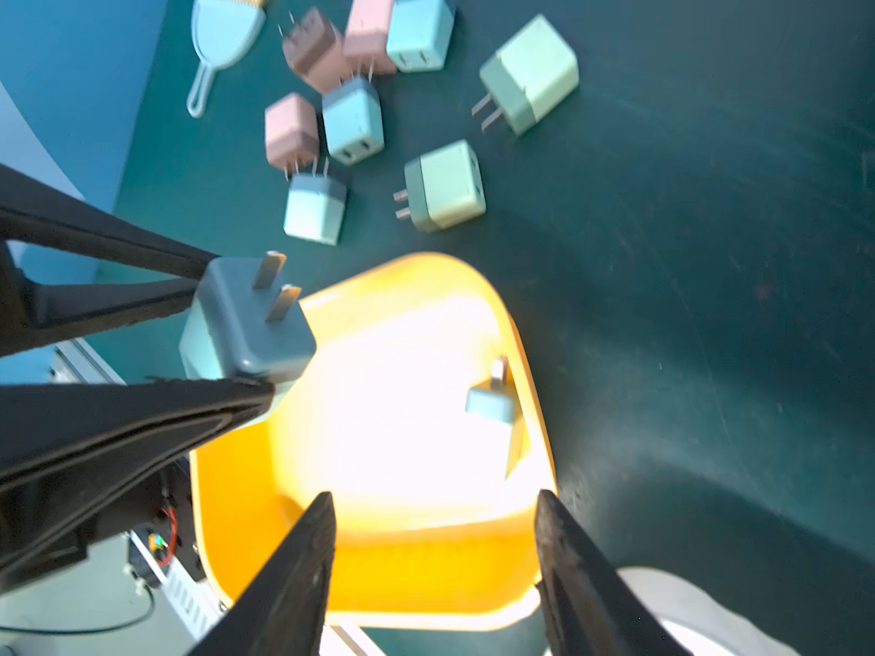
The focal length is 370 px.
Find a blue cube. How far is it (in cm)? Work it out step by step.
Location: (413, 33)
Endpoints: (388, 36), (450, 36)
Apparent size = 450 − 388 = 62 px
Real size ≈ 4.4 cm
Depth = focal length × real size / apparent size = 370 × 4.4 / 62 = 26.3 cm
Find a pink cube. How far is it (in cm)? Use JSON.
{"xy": [366, 56], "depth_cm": 27.8}
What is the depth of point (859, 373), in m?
0.161
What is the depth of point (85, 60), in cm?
43.5
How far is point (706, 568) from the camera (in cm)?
17.7
